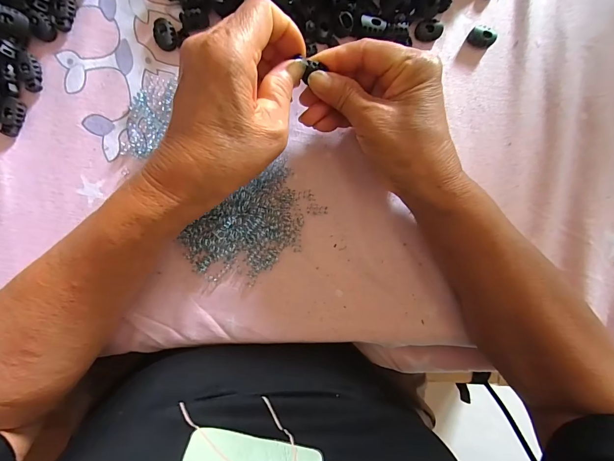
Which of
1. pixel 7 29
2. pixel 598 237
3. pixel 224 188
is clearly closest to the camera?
pixel 224 188

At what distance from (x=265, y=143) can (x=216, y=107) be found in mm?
34

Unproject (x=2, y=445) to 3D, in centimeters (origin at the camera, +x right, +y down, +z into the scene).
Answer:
(-19.0, 13.4, 20.5)

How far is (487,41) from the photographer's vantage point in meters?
0.28

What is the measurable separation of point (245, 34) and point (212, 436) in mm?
234

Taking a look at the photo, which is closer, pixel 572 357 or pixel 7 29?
pixel 572 357

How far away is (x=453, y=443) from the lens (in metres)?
0.79

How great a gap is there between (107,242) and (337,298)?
0.18 m

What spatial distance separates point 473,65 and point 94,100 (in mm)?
326

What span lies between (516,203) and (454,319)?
0.12 meters

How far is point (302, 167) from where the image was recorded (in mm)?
280

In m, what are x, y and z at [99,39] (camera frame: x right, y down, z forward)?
(-0.167, -0.154, 0.265)

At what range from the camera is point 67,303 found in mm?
198

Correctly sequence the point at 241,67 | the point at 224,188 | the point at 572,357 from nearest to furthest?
the point at 241,67
the point at 224,188
the point at 572,357

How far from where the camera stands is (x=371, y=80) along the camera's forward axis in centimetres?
23.9

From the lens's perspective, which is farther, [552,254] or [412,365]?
[412,365]

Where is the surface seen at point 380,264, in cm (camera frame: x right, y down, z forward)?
(6.4, 2.9, 28.6)

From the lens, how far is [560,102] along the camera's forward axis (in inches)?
11.59

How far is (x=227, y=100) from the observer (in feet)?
0.58

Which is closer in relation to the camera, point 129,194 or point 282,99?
point 129,194

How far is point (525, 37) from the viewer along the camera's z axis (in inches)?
11.55

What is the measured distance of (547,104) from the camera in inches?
11.59

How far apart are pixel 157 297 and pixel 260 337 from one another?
91 millimetres
